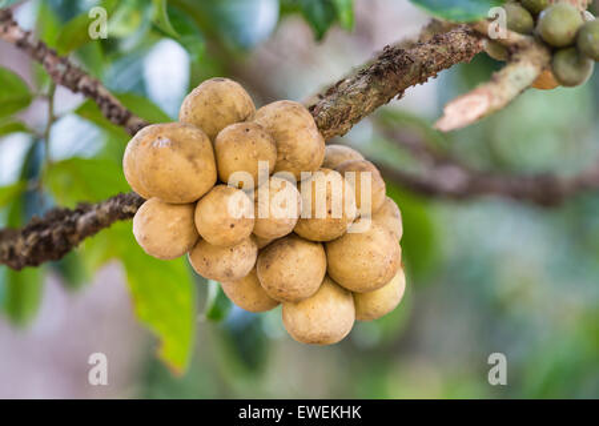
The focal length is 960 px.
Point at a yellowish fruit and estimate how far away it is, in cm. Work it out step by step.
Position in the image: (172, 163)
Opposite edges: (125, 151), (216, 176)
Size in the image = sqrt((216 - 125)**2 + (176 - 151)**2) = 94 px
Real size ~ 3.8 cm
Depth = focal length * real size / size in the image = 960 * 3.8 / 94 = 38.8 cm
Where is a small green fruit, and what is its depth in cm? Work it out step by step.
Position in the image: (571, 67)
Opposite edges: (553, 60), (590, 75)
Size in the image = sqrt((590 - 553)**2 + (75 - 60)**2) = 40 px
Real size ~ 1.8 cm
Depth = focal length * real size / size in the image = 960 * 1.8 / 40 = 43.2 cm
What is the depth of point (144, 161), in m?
0.39
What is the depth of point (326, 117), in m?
0.41
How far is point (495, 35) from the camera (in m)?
0.43
